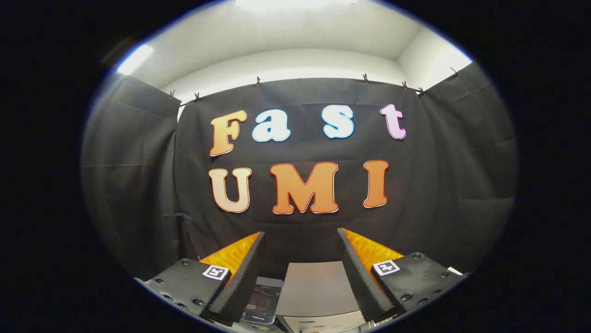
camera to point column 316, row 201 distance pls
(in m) It's roughly 0.895 m from the lens.
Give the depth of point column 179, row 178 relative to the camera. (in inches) It's about 36.8 in away.
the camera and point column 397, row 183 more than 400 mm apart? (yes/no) Yes
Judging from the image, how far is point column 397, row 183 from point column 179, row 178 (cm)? I get 162.3 cm.
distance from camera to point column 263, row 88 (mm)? About 1019 mm from the camera.
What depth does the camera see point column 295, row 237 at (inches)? Maybe 35.5 in.
